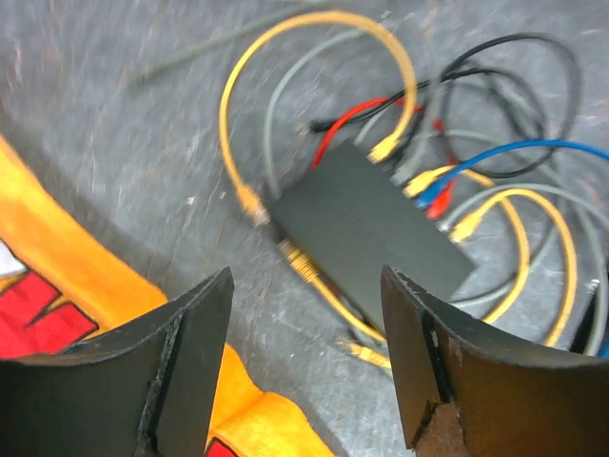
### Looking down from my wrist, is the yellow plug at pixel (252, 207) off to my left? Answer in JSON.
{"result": true}

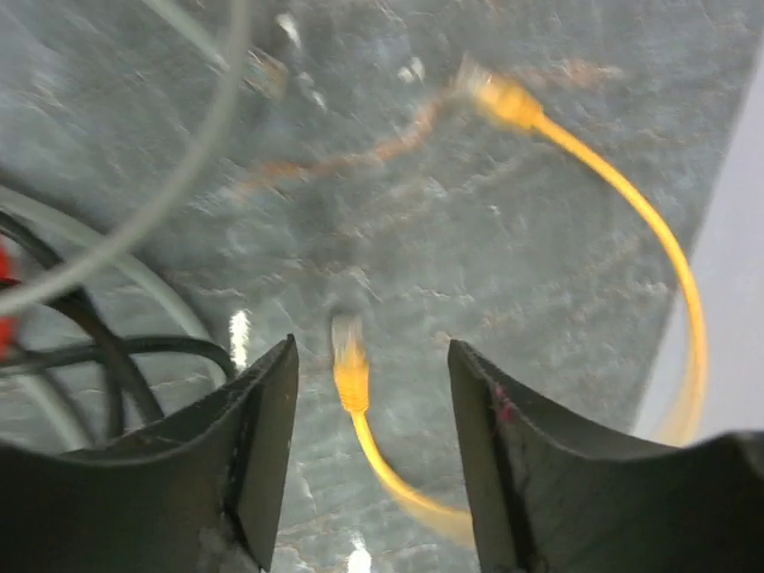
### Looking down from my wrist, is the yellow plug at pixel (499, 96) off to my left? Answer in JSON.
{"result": false}

